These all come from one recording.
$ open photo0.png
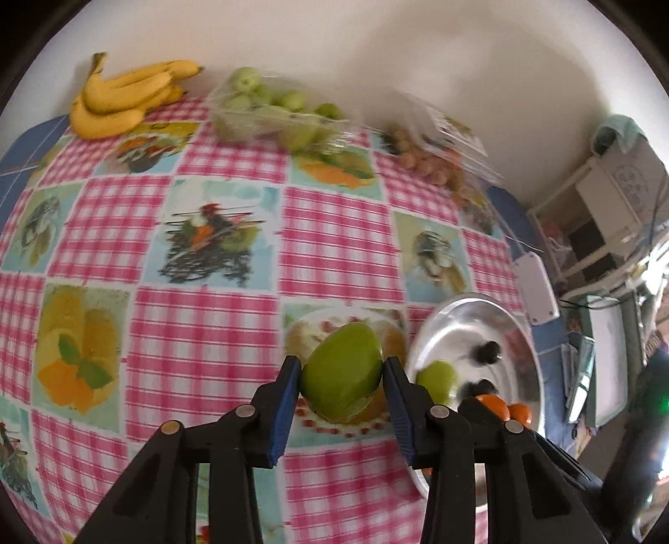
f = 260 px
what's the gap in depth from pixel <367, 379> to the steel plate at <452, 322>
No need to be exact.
0.14 meters
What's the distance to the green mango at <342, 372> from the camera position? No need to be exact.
0.11 meters
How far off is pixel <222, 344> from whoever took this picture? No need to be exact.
0.17 meters
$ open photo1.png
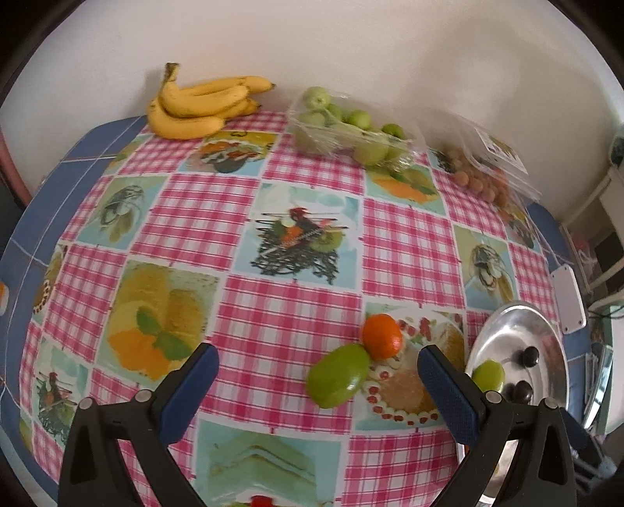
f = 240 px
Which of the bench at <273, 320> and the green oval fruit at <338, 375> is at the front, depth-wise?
the green oval fruit
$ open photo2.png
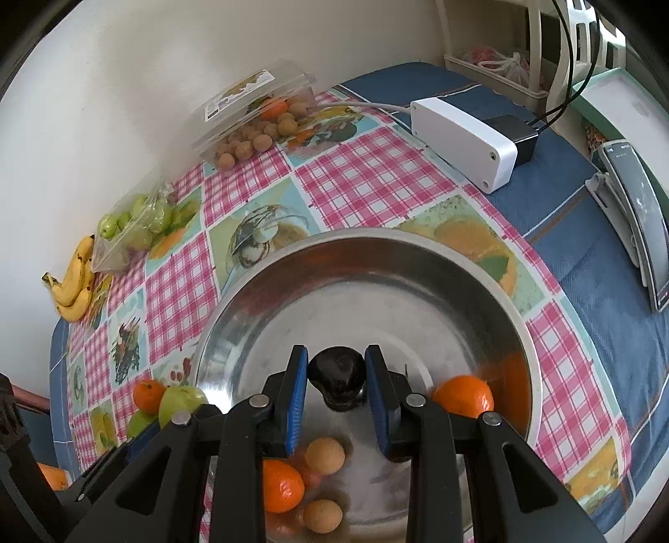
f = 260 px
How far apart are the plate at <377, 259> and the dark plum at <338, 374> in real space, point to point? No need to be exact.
0.09 meters
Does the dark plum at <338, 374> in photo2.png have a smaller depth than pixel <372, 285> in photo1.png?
yep
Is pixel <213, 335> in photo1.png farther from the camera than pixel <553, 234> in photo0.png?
nope
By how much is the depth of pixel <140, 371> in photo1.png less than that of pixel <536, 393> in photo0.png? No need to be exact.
0.09 meters
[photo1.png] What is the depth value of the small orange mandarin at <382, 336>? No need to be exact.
0.17 meters
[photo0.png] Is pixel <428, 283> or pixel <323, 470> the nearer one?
pixel <323, 470>
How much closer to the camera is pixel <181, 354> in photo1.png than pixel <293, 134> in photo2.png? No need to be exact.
0.13 meters
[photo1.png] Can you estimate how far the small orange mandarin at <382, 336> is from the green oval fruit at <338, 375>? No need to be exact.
0.04 meters
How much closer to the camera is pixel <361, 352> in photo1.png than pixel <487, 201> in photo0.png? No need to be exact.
0.24 meters
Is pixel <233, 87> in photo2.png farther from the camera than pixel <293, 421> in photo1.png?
yep
